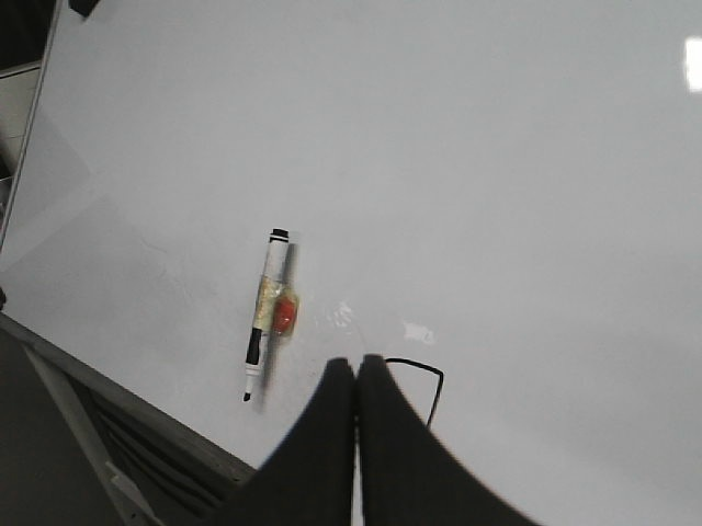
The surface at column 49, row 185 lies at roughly 742 mm from the camera.
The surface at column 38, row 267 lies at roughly 722 mm from the camera.
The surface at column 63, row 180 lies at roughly 719 mm from the camera.
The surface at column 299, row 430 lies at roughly 84 mm from the camera.
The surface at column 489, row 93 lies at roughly 354 mm from the camera.
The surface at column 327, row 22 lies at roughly 459 mm from the camera.
